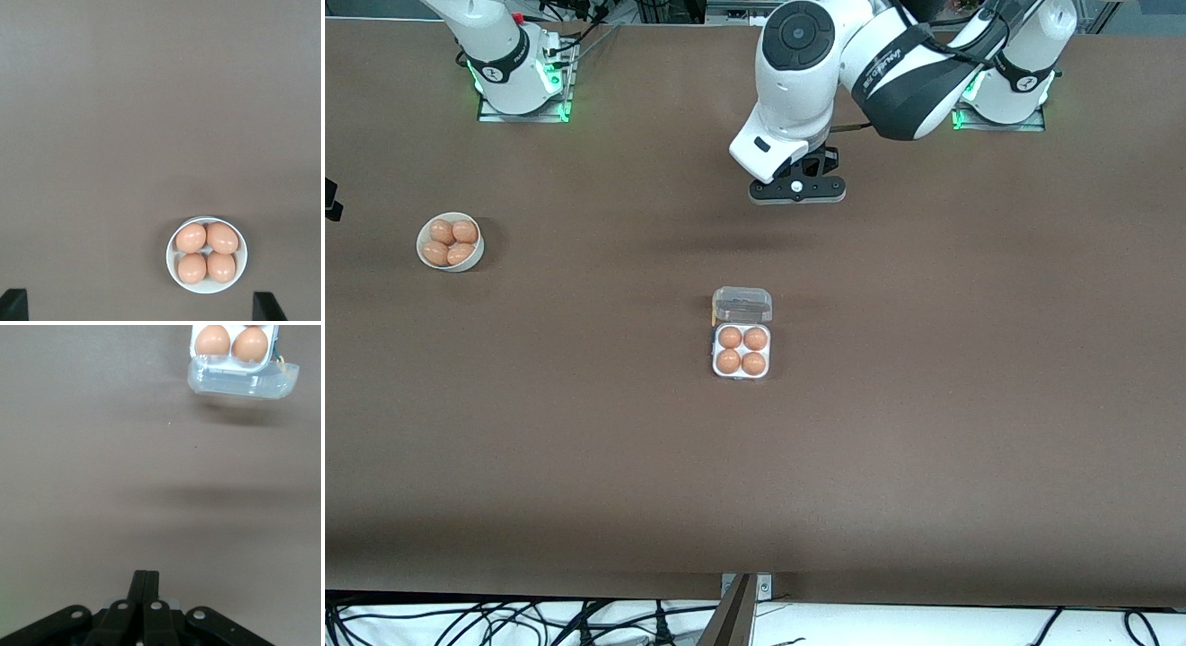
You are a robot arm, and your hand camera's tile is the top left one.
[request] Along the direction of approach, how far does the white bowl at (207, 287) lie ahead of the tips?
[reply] 38.4 cm
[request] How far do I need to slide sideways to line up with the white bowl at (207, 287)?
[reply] 7.2 cm right
